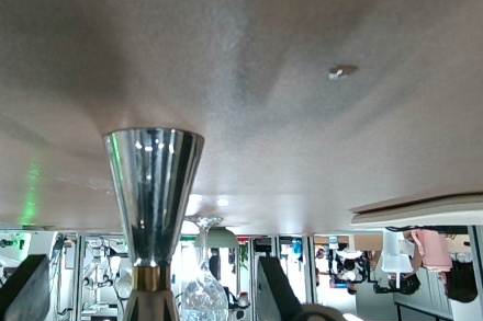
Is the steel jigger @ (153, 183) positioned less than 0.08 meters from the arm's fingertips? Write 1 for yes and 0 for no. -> 1
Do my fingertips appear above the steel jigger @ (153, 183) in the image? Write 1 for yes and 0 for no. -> 0
